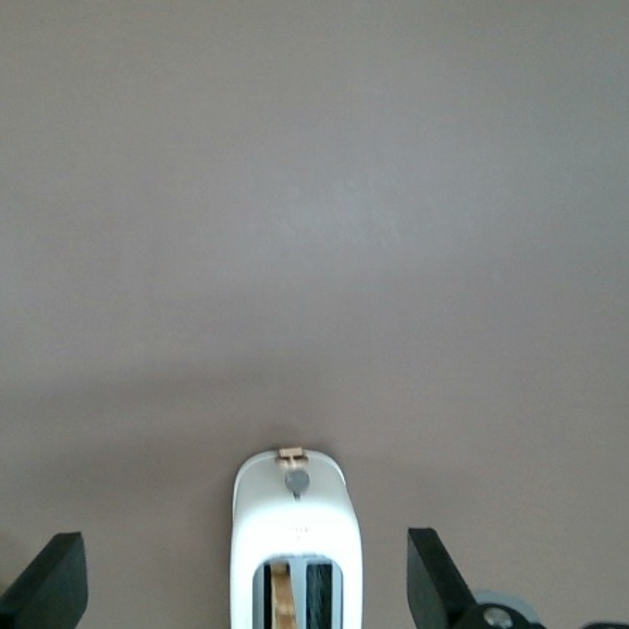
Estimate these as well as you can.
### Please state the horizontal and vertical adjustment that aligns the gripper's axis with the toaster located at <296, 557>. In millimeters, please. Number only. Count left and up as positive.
[-29, -205]

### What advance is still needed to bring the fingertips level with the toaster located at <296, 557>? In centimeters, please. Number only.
36.8

